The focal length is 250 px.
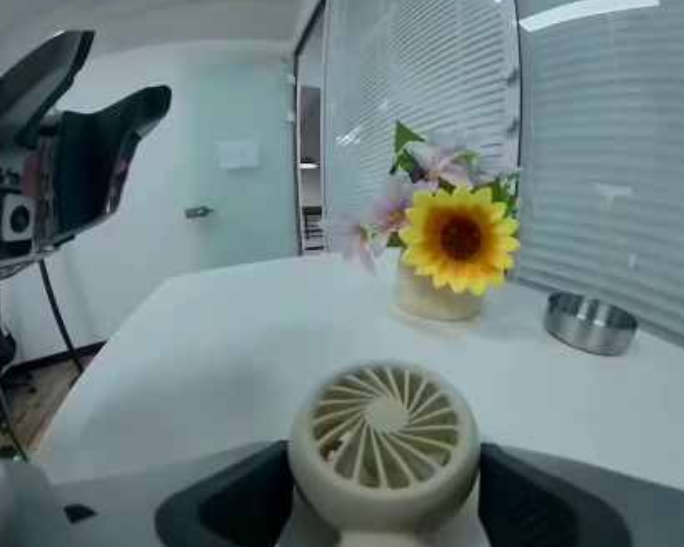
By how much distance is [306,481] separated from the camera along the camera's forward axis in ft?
0.19

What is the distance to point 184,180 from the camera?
1.83 metres

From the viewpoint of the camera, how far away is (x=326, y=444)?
0.214ft

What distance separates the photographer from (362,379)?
88 mm

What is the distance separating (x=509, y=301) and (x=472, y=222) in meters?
0.17

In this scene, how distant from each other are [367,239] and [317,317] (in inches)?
4.33

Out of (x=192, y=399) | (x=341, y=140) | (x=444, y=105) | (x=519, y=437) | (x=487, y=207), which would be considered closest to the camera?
(x=519, y=437)

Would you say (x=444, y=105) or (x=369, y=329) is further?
(x=444, y=105)

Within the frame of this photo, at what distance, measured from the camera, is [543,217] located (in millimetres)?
336

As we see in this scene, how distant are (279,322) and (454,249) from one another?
194 millimetres

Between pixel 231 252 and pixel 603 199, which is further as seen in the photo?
pixel 231 252

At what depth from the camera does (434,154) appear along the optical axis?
22.8cm

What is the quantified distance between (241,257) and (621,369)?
2.26m

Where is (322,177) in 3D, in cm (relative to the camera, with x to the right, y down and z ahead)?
(-10.7, -50.2, 133.2)

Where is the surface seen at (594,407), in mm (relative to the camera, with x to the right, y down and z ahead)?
(164, 82, 98)

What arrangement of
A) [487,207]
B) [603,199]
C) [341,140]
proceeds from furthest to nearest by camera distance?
[341,140]
[603,199]
[487,207]

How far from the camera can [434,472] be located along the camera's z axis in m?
0.05

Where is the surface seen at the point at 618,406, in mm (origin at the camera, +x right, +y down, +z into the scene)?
(186, 82, 92)

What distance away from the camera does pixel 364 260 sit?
0.23 meters

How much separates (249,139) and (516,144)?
2038 millimetres

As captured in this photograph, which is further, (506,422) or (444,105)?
(444,105)

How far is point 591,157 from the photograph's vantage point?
24.8cm

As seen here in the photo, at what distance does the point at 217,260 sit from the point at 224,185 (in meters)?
0.59
